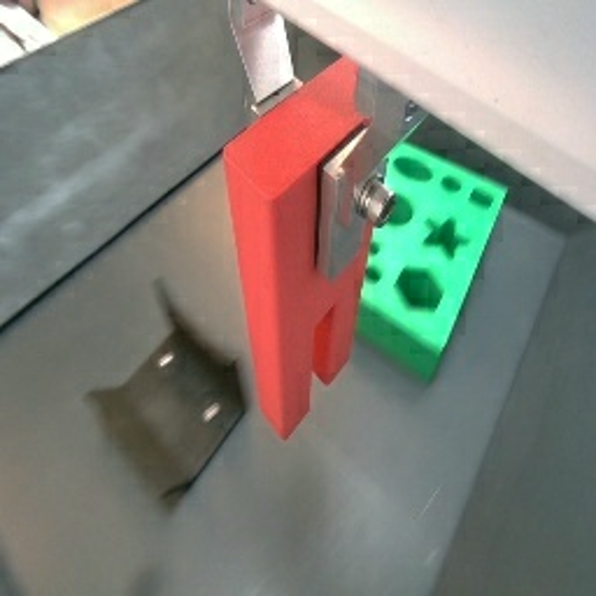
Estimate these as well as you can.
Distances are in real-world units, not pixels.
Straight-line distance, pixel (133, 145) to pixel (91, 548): 16 in.
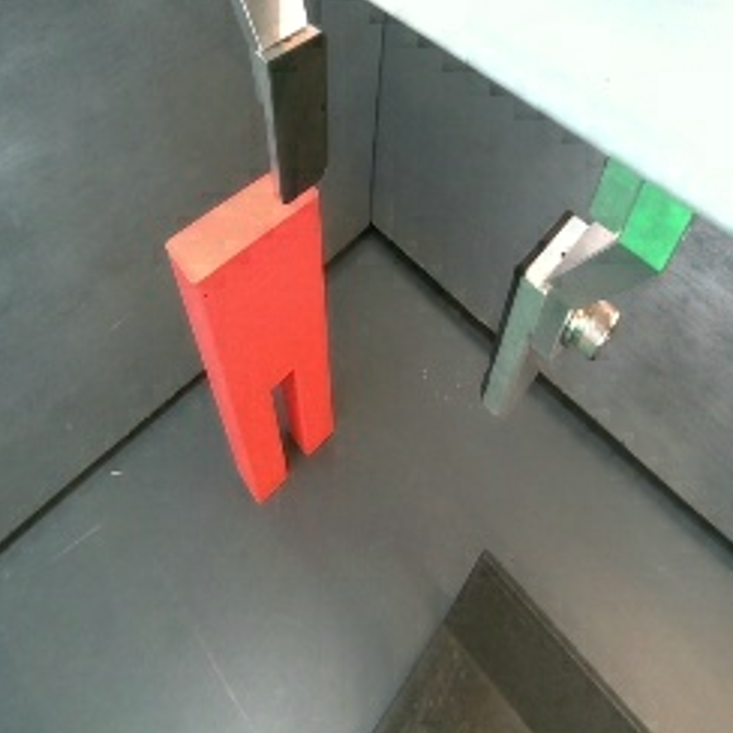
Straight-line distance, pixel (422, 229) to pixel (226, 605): 10 in.
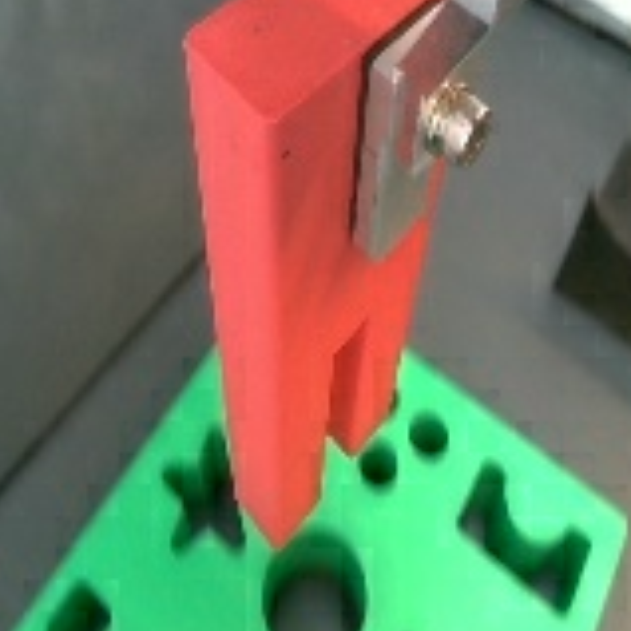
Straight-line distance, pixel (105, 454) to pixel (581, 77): 18 in.
